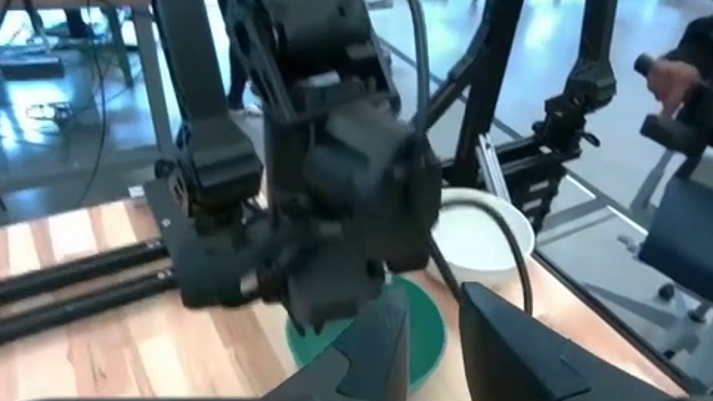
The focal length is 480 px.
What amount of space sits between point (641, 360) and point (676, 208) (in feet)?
3.144

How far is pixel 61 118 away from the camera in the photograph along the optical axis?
6.956ft

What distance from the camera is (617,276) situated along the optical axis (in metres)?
1.763

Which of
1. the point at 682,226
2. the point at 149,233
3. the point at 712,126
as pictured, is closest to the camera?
the point at 712,126

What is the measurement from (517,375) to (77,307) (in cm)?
55.1

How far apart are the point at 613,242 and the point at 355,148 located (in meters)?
1.992

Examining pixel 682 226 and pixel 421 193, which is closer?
pixel 421 193

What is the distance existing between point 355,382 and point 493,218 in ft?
1.858

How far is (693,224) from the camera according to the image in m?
1.216

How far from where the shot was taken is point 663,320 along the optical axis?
1.475 metres

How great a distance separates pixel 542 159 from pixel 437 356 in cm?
49.7

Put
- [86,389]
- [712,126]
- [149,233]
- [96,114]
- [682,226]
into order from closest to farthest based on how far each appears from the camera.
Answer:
[712,126]
[86,389]
[149,233]
[682,226]
[96,114]

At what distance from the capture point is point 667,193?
1330mm

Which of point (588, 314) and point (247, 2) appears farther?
point (588, 314)

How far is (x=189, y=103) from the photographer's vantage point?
0.473 meters

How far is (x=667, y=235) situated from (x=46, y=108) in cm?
241.6

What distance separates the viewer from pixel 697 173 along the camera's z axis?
1.418 metres

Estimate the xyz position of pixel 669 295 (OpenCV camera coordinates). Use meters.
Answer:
(1.122, 0.340, 1.620)

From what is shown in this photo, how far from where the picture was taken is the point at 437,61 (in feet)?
11.214

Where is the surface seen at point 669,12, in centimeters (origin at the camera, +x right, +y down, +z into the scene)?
(297.2, -179.0, 439.4)

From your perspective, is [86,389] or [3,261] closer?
[86,389]

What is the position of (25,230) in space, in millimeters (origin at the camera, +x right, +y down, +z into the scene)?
(-411, 38, 616)

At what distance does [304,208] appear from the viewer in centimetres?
30.9
